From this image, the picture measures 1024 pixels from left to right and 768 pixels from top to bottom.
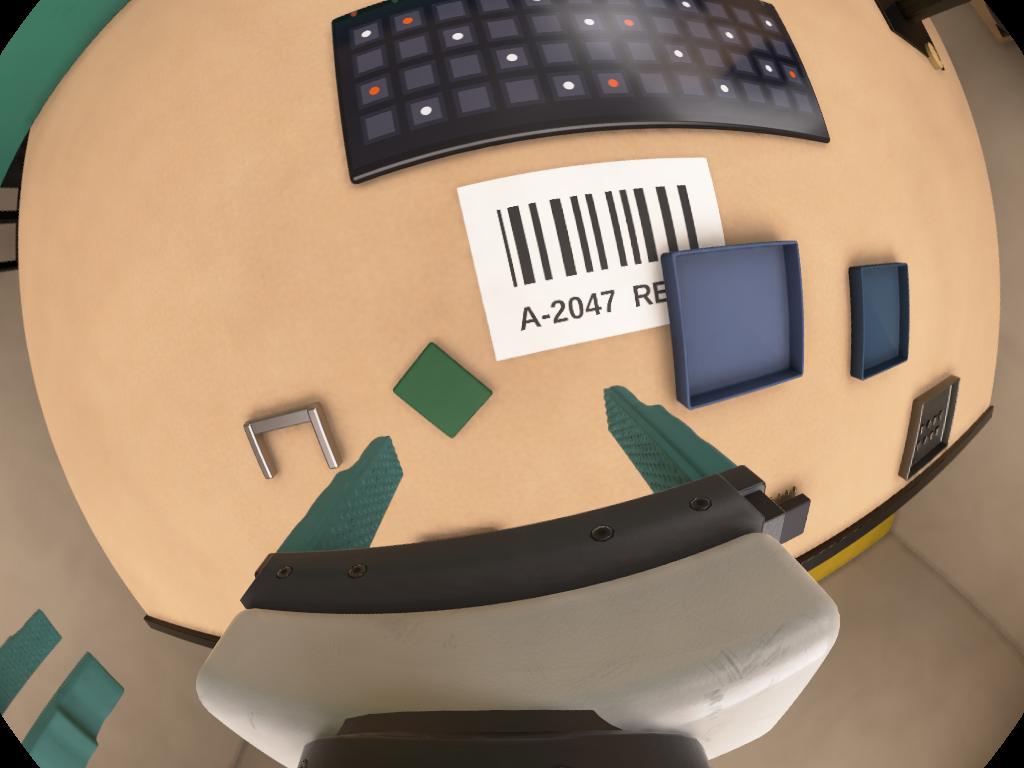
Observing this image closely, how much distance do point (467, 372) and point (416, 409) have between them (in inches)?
1.92

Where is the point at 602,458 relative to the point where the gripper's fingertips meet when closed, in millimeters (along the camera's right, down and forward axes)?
(81, 36, 108)

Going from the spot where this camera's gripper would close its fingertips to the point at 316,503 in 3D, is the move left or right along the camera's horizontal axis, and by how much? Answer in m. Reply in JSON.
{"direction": "left", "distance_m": 0.067}

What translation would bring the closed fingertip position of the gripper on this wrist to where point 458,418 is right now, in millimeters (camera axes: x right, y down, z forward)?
(-34, 0, 89)

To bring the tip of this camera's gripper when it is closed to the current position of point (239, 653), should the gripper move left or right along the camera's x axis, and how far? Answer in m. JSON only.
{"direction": "left", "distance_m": 0.043}

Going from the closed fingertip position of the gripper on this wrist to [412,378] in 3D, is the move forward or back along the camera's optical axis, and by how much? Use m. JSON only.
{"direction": "forward", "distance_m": 0.080}

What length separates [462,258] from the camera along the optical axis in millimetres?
248

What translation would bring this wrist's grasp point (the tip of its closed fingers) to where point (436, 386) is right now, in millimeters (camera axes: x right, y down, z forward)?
(-49, -24, 82)

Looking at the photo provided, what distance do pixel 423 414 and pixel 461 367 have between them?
47 millimetres

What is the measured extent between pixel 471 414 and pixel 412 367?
0.056 metres

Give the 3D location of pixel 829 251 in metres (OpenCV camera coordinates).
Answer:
(0.311, -0.130, 0.248)

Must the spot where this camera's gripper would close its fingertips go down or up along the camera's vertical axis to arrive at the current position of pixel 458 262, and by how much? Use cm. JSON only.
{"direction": "up", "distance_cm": 11.1}

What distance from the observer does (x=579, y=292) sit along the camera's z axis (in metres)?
0.254

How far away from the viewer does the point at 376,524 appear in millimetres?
139

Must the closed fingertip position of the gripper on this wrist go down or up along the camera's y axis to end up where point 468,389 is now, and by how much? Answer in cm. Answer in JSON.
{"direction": "up", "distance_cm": 2.2}

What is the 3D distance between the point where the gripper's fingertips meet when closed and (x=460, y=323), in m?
0.107

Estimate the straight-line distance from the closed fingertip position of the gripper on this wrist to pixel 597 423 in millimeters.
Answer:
124

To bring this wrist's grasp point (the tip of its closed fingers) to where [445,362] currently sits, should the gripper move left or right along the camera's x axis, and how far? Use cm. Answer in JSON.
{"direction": "left", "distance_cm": 4.2}

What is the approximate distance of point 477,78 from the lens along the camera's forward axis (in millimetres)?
201

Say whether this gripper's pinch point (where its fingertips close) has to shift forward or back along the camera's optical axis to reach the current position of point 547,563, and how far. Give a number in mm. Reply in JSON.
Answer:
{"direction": "back", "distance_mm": 124}
